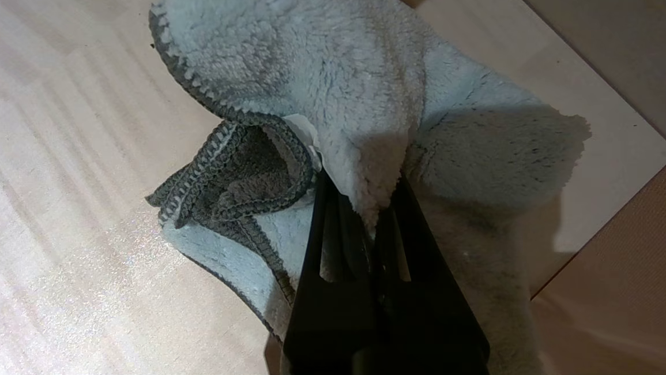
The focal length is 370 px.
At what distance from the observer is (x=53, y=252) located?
0.160 meters

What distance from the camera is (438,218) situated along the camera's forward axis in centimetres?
13.4

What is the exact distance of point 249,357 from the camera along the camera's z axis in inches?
6.04

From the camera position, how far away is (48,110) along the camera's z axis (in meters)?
0.168

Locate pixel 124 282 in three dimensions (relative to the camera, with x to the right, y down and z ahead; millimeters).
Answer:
(-89, 41, 158)

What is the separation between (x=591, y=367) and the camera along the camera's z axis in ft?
0.468

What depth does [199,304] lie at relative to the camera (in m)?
0.156

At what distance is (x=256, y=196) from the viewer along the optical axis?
136mm

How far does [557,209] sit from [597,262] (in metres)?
0.026

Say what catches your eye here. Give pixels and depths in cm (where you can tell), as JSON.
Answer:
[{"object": "light-blue fluffy cloth", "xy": [333, 60]}, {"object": "tabletop", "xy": [49, 147], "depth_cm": 16.6}]

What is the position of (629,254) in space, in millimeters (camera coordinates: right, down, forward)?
(121, 27, 150)

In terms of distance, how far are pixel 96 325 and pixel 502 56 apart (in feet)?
0.698

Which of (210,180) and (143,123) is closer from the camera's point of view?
(210,180)

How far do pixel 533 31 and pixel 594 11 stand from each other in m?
0.027

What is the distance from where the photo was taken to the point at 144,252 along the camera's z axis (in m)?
0.160

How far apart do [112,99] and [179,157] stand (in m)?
0.043

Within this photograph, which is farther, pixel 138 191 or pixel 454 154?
pixel 138 191
